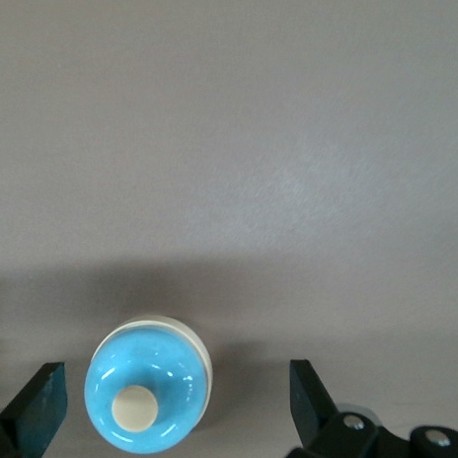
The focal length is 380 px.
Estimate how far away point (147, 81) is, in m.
0.21
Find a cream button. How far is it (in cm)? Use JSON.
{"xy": [149, 398], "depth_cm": 16.4}
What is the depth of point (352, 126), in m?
0.20
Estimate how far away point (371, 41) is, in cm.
20.1
